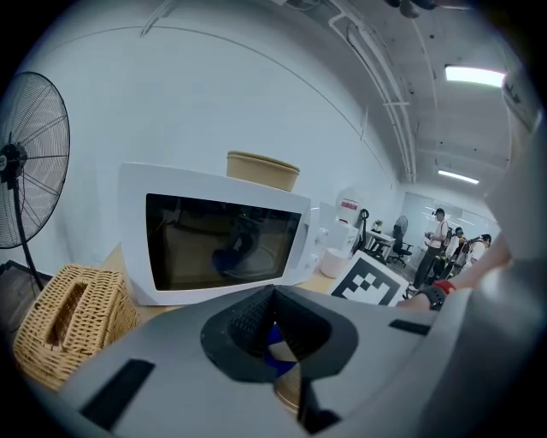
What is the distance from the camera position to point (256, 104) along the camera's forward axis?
0.787 meters

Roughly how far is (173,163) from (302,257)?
0.903 meters

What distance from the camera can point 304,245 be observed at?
28.1cm

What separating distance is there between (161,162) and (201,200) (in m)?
0.812

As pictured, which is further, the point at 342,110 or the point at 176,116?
the point at 342,110

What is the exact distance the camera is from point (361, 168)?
66.60 inches

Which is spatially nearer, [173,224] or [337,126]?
[173,224]

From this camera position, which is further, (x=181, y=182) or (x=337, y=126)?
(x=337, y=126)

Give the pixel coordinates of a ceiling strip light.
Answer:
(475, 74)

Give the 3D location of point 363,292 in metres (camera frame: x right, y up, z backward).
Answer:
(0.089, -0.071, -0.103)

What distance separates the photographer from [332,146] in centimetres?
127.7

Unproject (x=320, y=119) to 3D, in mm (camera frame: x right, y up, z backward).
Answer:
(483, 1041, -1094)

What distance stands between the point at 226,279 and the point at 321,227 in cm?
24.8

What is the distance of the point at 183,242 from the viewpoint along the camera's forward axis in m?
0.174

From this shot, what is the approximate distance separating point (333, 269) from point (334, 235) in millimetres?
1229

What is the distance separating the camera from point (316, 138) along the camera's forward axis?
1.138 m

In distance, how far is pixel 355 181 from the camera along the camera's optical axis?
1680 millimetres

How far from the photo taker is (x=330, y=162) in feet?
4.331
